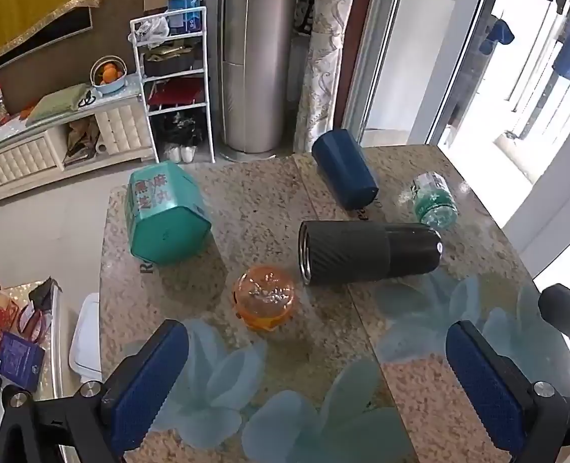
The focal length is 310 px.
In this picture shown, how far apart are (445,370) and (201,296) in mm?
318

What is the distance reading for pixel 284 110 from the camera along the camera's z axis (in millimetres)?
1611

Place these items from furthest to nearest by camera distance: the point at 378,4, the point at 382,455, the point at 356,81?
the point at 356,81, the point at 378,4, the point at 382,455

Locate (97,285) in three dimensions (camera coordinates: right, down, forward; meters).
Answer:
(-0.832, 0.231, 1.161)

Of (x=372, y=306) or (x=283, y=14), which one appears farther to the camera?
(x=283, y=14)

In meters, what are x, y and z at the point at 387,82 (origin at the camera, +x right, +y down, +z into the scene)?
(0.527, -0.801, 1.444)

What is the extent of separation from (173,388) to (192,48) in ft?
4.462

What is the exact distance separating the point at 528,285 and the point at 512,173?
2.013 metres

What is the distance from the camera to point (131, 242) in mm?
334

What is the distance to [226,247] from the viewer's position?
16.33 inches

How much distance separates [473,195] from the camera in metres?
0.511

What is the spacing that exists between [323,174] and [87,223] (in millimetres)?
1377

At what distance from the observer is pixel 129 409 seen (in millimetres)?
69

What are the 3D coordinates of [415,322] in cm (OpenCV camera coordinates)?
(16.5, 11.7, 35.7)

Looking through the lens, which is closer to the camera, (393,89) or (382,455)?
(382,455)

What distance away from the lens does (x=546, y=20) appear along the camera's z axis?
46.61 inches

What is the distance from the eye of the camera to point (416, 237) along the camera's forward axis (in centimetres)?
35.3

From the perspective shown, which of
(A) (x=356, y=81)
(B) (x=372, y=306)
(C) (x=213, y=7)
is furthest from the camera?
(A) (x=356, y=81)

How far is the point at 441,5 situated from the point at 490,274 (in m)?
1.422

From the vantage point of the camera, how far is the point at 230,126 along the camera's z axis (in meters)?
1.577

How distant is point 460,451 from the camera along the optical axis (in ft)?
0.815

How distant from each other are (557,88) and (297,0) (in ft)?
6.644

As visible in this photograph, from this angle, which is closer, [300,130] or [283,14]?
[283,14]
